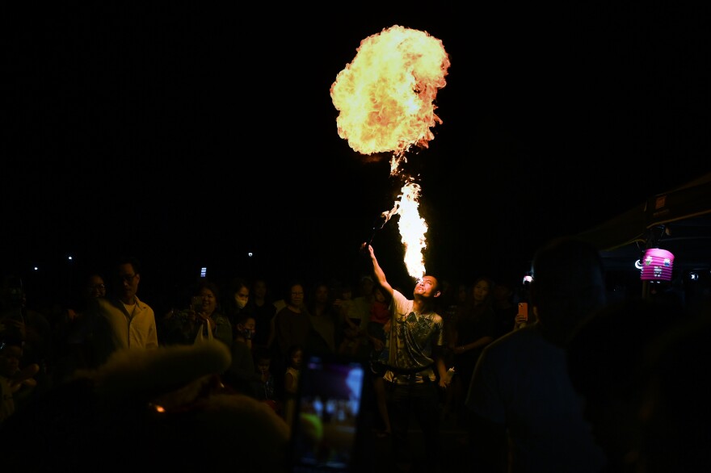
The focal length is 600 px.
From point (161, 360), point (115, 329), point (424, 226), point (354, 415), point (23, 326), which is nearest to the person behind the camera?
point (354, 415)

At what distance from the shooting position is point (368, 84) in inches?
368

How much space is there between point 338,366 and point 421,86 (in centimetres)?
835

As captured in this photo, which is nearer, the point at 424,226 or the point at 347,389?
the point at 347,389

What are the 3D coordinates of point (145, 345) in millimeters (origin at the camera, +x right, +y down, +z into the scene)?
(-2088, 1078, 5988)

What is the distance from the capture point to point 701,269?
14891 millimetres

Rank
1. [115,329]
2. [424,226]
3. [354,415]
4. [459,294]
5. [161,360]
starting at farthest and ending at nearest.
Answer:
[459,294]
[424,226]
[115,329]
[161,360]
[354,415]

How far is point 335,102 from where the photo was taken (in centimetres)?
936

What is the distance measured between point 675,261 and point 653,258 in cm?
582

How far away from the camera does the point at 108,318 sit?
5668 millimetres

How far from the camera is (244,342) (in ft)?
24.4

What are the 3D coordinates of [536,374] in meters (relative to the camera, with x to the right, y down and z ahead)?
(0.85, 0.65, 2.84)

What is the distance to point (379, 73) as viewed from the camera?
938cm

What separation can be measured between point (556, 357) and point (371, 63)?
752cm

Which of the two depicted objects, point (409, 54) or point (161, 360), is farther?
point (409, 54)

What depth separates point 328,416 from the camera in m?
1.62

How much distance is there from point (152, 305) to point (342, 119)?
24.0 ft

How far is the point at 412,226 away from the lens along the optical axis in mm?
8086

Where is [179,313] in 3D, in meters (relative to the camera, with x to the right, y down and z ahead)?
(-2.19, 0.96, 7.53)

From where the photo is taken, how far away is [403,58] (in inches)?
376

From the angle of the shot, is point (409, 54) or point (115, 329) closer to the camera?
point (115, 329)

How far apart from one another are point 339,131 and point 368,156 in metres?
1.01

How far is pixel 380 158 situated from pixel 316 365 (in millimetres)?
7681
